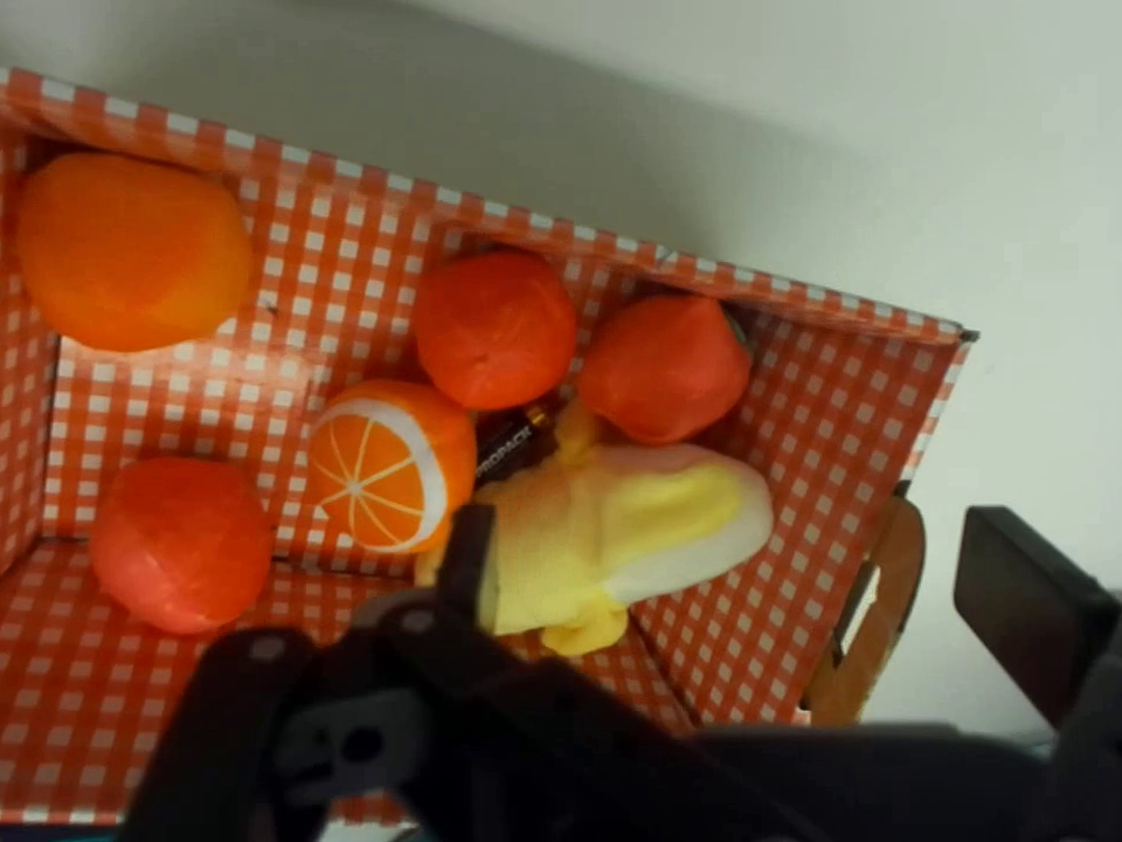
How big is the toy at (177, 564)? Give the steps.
Physical size ≈ 5.2 cm
Endpoints: (169, 631), (192, 458)
Size in the image = √((192 - 169)² + (631 - 458)²) = 175 px
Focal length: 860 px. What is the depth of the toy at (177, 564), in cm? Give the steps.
Distance from the camera = focal length · physical size / size in the image = 860 · 5.2 / 175 = 25.6 cm
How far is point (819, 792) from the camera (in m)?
0.087
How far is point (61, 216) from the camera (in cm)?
20.8
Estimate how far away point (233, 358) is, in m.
0.274
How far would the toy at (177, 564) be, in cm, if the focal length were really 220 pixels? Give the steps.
Distance from the camera = focal length · physical size / size in the image = 220 · 5.2 / 175 = 6.5 cm
